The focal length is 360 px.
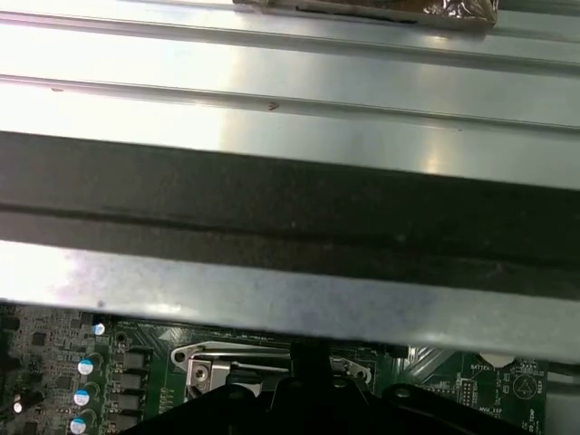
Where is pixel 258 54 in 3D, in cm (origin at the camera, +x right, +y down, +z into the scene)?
(-1.8, -10.2, 21.9)

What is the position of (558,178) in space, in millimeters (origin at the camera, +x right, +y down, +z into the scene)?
(165, -27, 217)

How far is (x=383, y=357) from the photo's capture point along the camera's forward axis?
0.604ft

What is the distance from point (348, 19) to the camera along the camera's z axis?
0.220 metres

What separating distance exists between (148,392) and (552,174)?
26.3 cm

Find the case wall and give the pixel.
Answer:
(291,217)

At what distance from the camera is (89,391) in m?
0.181

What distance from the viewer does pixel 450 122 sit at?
21.9cm

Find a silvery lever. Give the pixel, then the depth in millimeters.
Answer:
[227,349], 183 millimeters

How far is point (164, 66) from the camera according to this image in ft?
0.718

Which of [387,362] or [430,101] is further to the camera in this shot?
[430,101]

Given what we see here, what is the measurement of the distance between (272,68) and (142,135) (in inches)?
3.52

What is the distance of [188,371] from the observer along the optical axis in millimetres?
179

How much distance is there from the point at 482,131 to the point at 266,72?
0.449 feet

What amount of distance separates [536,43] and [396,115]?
98 mm

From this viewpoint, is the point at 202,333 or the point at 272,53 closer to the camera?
the point at 202,333

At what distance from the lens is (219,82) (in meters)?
0.219

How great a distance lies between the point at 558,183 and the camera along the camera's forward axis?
0.710 ft
